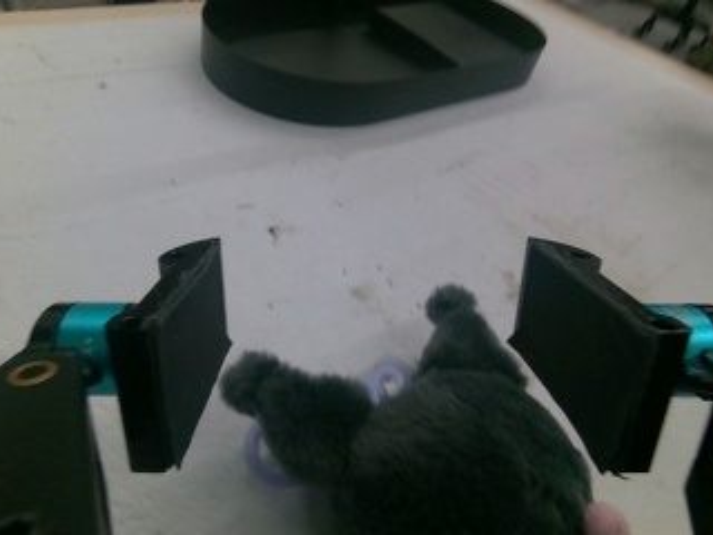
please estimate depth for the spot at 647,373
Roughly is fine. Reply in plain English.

From where the picture was taken, the spot at 647,373 is about 74 mm away.

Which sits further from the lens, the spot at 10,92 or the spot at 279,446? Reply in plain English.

Comparing how far the spot at 279,446 and the spot at 10,92 are from the camera, the farther is the spot at 10,92.

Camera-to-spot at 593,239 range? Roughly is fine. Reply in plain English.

From the lens, the spot at 593,239 is about 272 mm away.

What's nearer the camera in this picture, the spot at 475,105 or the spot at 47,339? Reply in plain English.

Comparing how far the spot at 475,105 and the spot at 47,339 are from the camera, the nearer is the spot at 47,339.

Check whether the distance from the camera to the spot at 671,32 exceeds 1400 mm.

Yes.

